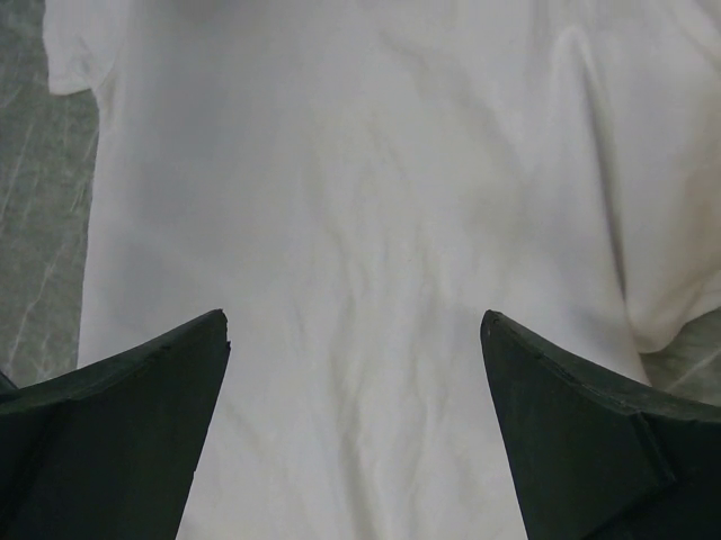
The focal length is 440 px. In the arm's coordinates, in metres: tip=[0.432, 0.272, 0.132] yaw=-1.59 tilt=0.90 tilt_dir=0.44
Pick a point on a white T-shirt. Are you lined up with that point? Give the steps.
White T-shirt: pixel (358, 174)
Where the gripper would land if it went straight down: (459, 283)
Error right in the image ≈ -0.063 m
Error up in the image ≈ 0.062 m
Image right, in the arm's axes = (cos(yaw), sin(yaw)) = (cos(-1.59), sin(-1.59)) = (-0.019, -1.000)
Image up, in the arm's axes = (-sin(yaw), cos(yaw)) = (1.000, -0.019)
Move = error right × image right + error up × image up = -0.063 × (-0.019, -1.000) + 0.062 × (1.000, -0.019) = (0.063, 0.062) m
Target = tip + move = (0.432, 0.272) + (0.063, 0.062) = (0.495, 0.334) m
Distance to move = √(0.063² + 0.062²) = 0.088 m
Lined up (within 0.02 m)? 0.088 ≥ 0.02, so no
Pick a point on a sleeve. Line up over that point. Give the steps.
Sleeve: pixel (83, 30)
Where the gripper would land if it went straight down: (459, 283)
Error right in the image ≈ -0.337 m
Error up in the image ≈ 0.200 m
Image right, in the arm's axes = (cos(yaw), sin(yaw)) = (cos(-1.59), sin(-1.59)) = (-0.019, -1.000)
Image up, in the arm's axes = (-sin(yaw), cos(yaw)) = (1.000, -0.019)
Move = error right × image right + error up × image up = -0.337 × (-0.019, -1.000) + 0.200 × (1.000, -0.019) = (0.206, 0.333) m
Target = tip + move = (0.432, 0.272) + (0.206, 0.333) = (0.638, 0.605) m
Distance to move = √(0.206² + 0.333²) = 0.392 m
Lined up before moving (within 0.02 m)? 0.392 ≥ 0.02, so no
